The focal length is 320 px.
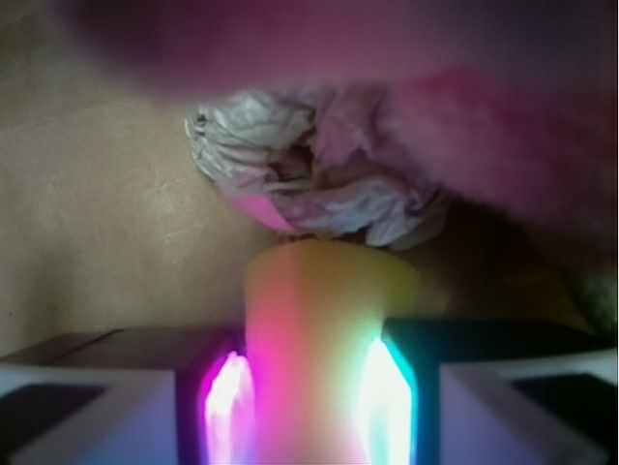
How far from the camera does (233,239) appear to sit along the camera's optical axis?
61 millimetres

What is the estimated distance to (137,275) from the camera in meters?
0.057

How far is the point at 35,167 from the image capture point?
55 mm

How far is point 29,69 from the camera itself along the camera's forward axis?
55mm

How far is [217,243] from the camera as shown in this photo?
0.060 meters

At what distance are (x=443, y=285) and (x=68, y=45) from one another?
0.086 m

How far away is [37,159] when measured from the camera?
0.055 meters

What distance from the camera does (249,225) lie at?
6.1cm

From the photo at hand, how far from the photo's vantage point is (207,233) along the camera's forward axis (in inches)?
2.35

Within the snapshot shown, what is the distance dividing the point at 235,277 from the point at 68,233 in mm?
31

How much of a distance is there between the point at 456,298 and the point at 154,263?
5.8 centimetres

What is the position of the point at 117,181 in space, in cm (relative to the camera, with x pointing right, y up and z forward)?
(-3.2, 1.0, 5.7)

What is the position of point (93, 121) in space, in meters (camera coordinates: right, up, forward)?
(-0.038, 0.022, 0.057)

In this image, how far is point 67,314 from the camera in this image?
0.055 m

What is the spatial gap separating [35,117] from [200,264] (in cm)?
4.2

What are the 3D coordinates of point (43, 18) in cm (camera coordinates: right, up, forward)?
(-4.8, 4.1, 5.3)

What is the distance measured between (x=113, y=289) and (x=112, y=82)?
0.039 m
